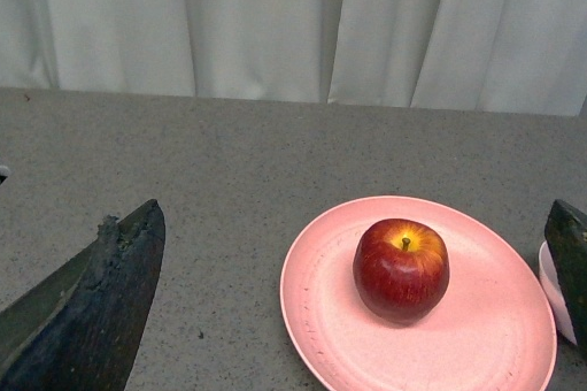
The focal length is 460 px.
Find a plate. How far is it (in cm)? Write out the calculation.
Location: (457, 353)
Edges: (279, 297), (545, 297)
Span in pixels = 545 - 279 = 266 px
True span ≈ 22.7 cm
Depth = focal length * true span / span in pixels = 460 * 22.7 / 266 = 39.3 cm
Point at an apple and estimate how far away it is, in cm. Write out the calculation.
Location: (401, 267)
Edges: (401, 219), (401, 322)
Span in pixels = 322 - 219 = 103 px
True span ≈ 8.2 cm
Depth = focal length * true span / span in pixels = 460 * 8.2 / 103 = 36.6 cm
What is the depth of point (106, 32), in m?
0.650
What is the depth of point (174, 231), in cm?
47.1
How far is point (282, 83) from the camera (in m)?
0.692
